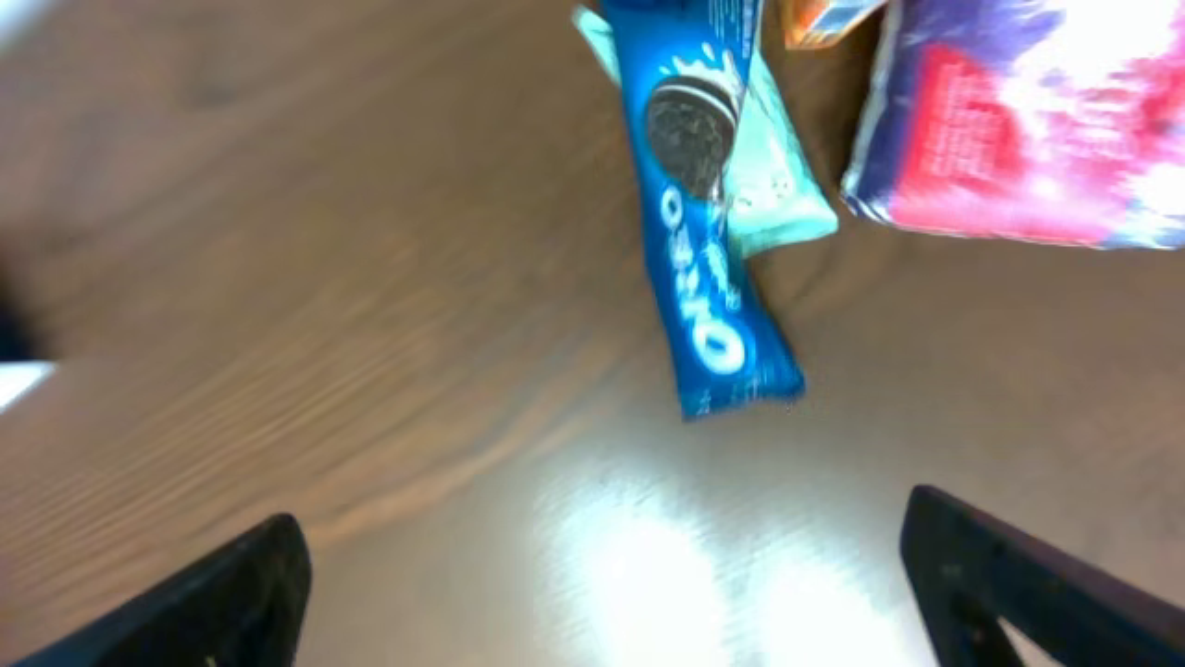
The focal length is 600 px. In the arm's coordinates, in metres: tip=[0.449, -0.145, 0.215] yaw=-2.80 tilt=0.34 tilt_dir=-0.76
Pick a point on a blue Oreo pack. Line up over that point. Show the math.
Blue Oreo pack: pixel (686, 37)
Going straight down, the gripper lands at: (656, 343)
Offset right in the picture ≈ 0.012 m
Offset up in the picture ≈ 0.126 m
Picture right, in the arm's axes = (cos(yaw), sin(yaw)) = (cos(-2.80), sin(-2.80)) = (-0.942, -0.335)
Picture up, in the arm's axes = (-sin(yaw), cos(yaw)) = (0.335, -0.942)
Move = offset right × picture right + offset up × picture up = 0.012 × (-0.942, -0.335) + 0.126 × (0.335, -0.942) = (0.031, -0.123) m
New position = tip + move = (0.449, -0.145) + (0.031, -0.123) = (0.480, -0.268) m
Length of the move = √(0.031² + (-0.123)²) = 0.127 m
Lined up to begin with (within 0.02 m)? 0.127 ≥ 0.02, so no
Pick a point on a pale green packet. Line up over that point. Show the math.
Pale green packet: pixel (780, 210)
Going straight down, the gripper lands at: (656, 343)
Offset right in the picture ≈ 0.057 m
Offset up in the picture ≈ 0.067 m
Picture right, in the arm's axes = (cos(yaw), sin(yaw)) = (cos(-2.80), sin(-2.80)) = (-0.942, -0.335)
Picture up, in the arm's axes = (-sin(yaw), cos(yaw)) = (0.335, -0.942)
Move = offset right × picture right + offset up × picture up = 0.057 × (-0.942, -0.335) + 0.067 × (0.335, -0.942) = (-0.031, -0.082) m
New position = tip + move = (0.449, -0.145) + (-0.031, -0.082) = (0.418, -0.227) m
Length of the move = √((-0.031)² + (-0.082)²) = 0.088 m
Lined up to begin with (within 0.02 m)? 0.088 ≥ 0.02, so no
